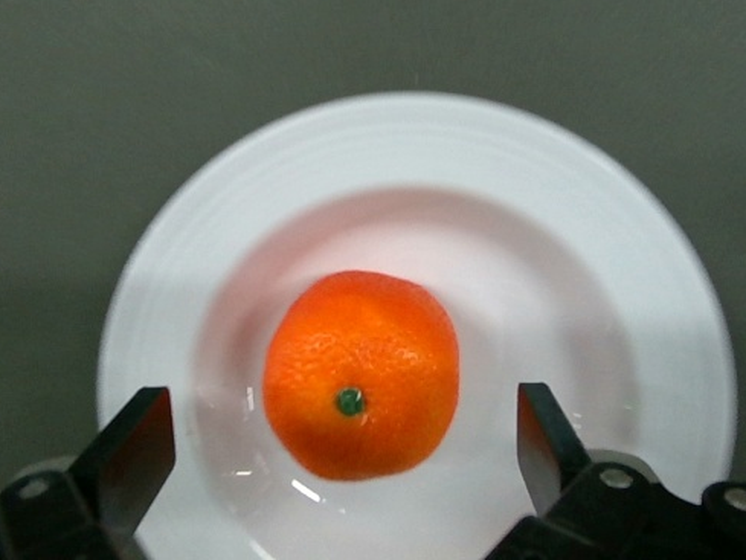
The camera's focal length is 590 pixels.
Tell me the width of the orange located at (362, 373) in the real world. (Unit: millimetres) 62 millimetres.
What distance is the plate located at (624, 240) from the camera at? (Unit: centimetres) 19.9 centimetres.
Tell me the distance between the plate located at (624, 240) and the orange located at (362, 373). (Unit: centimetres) 9.9 centimetres.
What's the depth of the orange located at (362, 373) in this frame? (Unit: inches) 6.8 inches.
